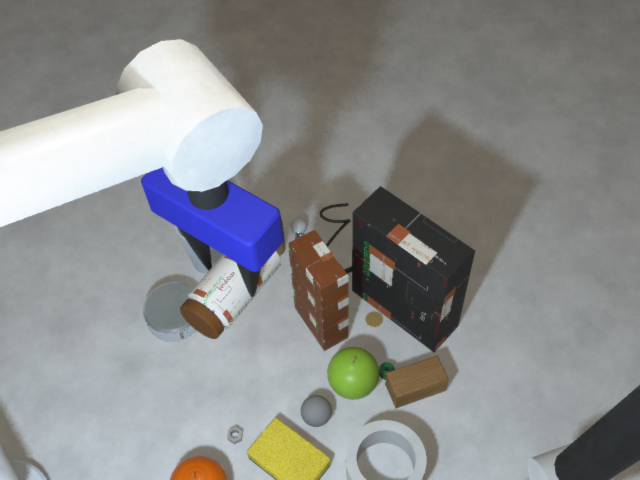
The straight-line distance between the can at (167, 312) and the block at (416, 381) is 37cm.
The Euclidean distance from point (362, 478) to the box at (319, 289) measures 25cm.
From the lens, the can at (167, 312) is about 127cm away.
